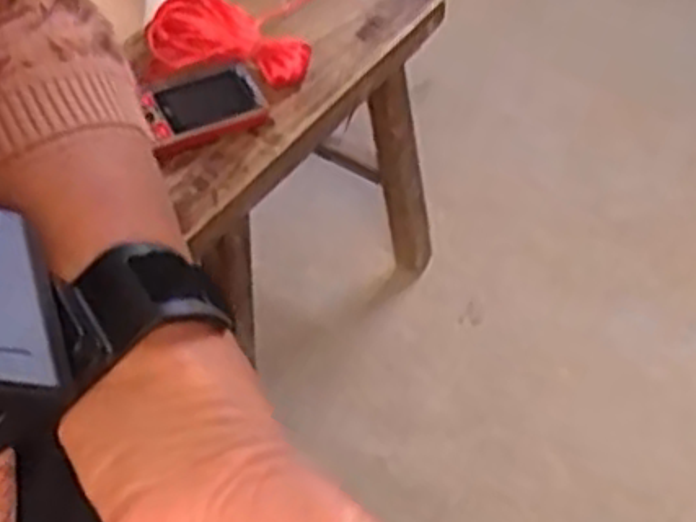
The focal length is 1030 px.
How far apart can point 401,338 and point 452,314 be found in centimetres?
5.9

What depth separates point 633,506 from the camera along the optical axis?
0.978m

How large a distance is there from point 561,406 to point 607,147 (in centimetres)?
42.1

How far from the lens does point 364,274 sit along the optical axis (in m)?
1.131

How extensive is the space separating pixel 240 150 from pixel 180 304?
47.1cm

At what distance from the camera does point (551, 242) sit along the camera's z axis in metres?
1.185

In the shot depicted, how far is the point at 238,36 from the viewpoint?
0.805 m

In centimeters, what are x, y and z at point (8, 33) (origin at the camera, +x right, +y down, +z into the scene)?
(-11.8, -7.9, 35.0)

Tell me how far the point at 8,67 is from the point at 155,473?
0.499 ft

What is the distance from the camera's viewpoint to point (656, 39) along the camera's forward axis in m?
1.705

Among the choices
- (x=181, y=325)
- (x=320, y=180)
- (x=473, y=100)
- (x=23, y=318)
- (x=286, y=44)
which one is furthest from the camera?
(x=473, y=100)

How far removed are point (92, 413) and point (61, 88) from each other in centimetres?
11.7

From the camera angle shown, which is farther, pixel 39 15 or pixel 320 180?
pixel 320 180

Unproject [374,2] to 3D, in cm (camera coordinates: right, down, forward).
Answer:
(2.2, -22.5, 90.1)

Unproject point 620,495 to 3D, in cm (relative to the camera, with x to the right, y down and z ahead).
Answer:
(25.4, 21.9, 98.8)

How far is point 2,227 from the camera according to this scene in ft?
0.987

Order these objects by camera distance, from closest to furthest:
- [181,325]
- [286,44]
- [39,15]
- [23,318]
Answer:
1. [23,318]
2. [181,325]
3. [39,15]
4. [286,44]

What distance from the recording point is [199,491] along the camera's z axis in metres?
0.277

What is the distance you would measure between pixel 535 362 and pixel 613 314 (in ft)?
0.408

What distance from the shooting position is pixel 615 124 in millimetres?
1368

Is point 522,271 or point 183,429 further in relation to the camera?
point 522,271

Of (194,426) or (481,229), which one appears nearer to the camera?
(194,426)

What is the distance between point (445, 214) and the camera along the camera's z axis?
1193 mm
